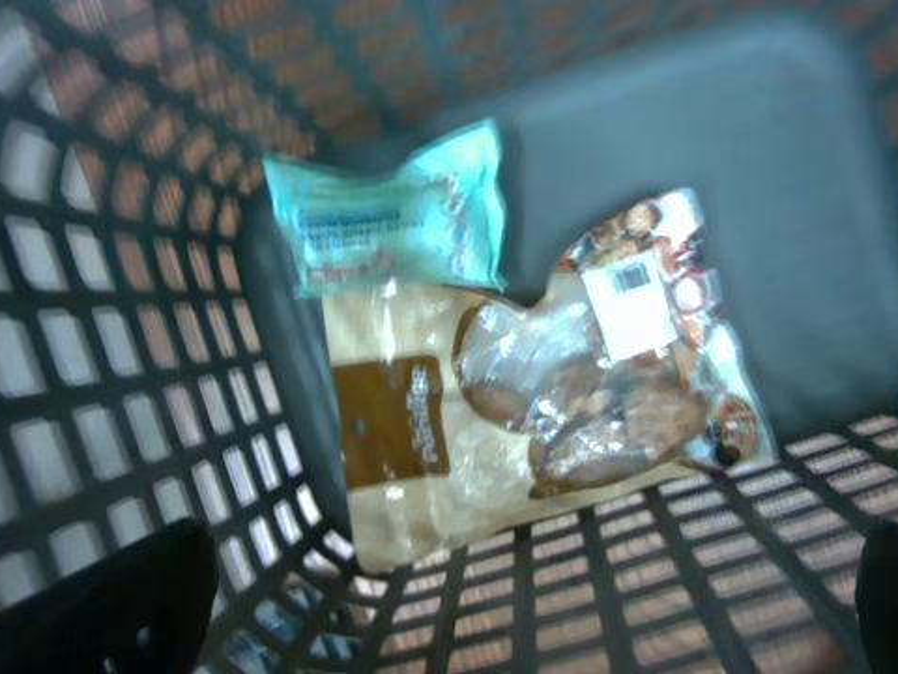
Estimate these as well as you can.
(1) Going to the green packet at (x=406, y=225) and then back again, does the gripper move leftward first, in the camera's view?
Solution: yes
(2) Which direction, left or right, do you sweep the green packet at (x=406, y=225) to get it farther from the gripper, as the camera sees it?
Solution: left
